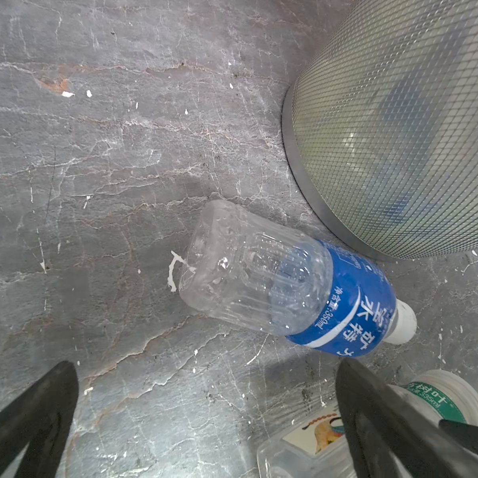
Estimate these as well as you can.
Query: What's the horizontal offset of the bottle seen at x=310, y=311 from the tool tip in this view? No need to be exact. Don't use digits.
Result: Six centimetres to the right
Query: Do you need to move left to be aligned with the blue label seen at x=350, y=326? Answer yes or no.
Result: No
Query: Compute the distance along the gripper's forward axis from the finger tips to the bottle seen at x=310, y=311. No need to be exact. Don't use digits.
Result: Five centimetres
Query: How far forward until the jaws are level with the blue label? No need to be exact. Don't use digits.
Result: Five centimetres
